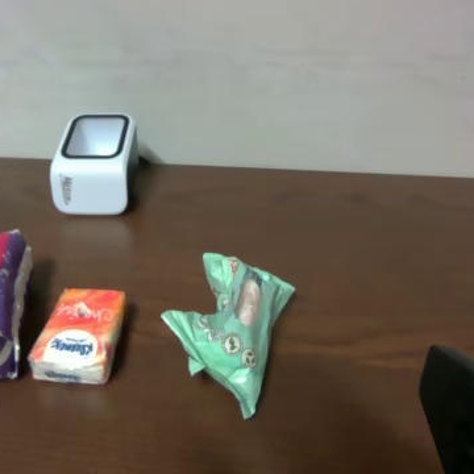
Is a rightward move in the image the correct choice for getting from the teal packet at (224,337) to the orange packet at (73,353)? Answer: no
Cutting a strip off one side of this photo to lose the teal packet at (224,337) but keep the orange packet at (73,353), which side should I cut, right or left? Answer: right
